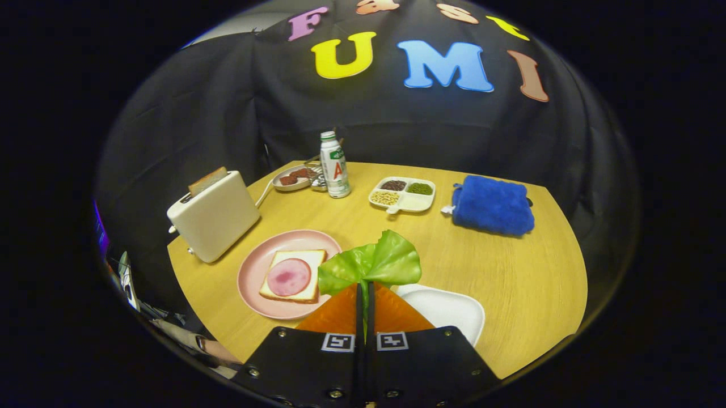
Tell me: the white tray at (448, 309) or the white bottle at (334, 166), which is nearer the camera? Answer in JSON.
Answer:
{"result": "white tray"}
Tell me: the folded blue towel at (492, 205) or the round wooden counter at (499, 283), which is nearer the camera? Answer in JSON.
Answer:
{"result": "round wooden counter"}
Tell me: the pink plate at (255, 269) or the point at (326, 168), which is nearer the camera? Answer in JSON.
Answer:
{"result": "pink plate at (255, 269)"}
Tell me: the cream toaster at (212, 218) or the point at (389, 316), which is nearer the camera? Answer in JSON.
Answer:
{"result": "point at (389, 316)"}
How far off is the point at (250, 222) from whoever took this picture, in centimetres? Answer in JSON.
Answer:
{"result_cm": 43.1}
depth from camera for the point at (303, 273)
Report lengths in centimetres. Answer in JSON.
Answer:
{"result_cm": 27.1}
